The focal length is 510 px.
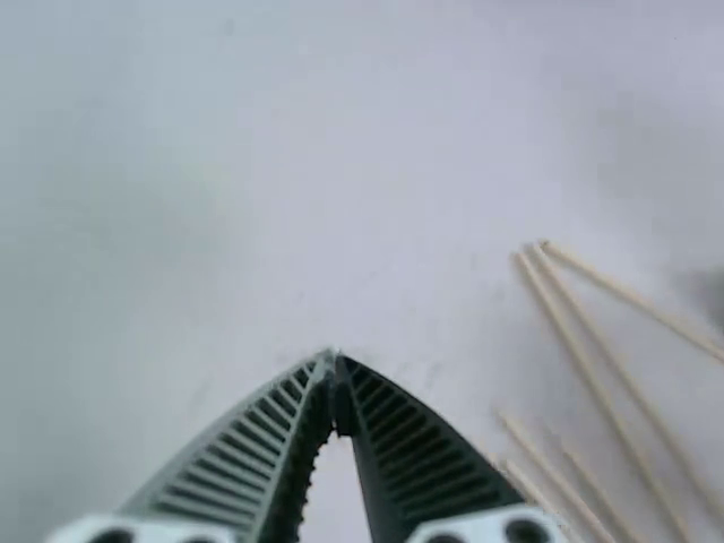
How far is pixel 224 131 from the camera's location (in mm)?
267

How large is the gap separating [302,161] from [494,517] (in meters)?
0.214

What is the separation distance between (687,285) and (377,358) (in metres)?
0.158

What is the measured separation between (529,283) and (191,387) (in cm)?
17.2

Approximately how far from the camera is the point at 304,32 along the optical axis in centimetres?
27.6

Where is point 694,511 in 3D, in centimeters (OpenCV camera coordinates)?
(16.2, 11.6, 24.0)

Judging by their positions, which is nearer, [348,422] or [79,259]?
[348,422]

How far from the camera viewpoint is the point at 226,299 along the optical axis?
0.253m

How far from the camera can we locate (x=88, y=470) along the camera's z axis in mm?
239

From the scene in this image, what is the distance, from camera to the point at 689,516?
0.786ft

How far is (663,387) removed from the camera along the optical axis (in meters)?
0.248

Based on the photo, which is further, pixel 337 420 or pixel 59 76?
pixel 59 76

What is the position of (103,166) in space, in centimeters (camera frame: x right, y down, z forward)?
(-12.6, -5.0, 26.3)

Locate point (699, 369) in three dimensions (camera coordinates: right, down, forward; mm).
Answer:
(169, 50, 250)

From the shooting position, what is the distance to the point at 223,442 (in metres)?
0.100

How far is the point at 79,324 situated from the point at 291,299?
0.336 ft

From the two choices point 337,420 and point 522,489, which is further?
point 522,489

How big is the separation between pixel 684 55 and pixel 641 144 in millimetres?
58

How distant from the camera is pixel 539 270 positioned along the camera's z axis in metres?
0.257

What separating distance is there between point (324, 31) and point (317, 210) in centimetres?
9.9

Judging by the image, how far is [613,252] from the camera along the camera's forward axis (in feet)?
0.847
